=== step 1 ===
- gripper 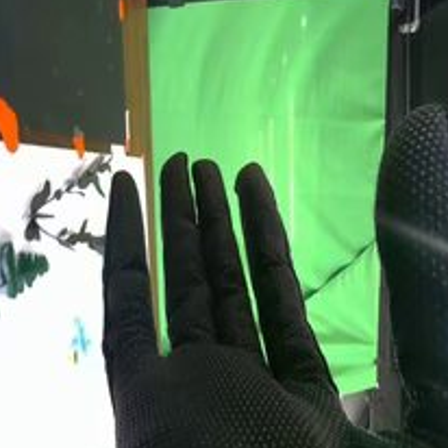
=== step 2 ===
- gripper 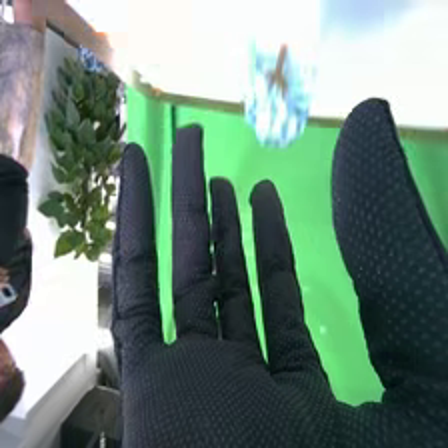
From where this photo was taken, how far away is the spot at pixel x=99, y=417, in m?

2.82

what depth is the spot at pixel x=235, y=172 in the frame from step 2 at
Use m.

1.08

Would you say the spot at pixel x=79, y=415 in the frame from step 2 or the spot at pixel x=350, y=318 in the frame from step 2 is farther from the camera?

spot at pixel x=79, y=415 in the frame from step 2

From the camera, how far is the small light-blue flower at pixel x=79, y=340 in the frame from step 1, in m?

0.25

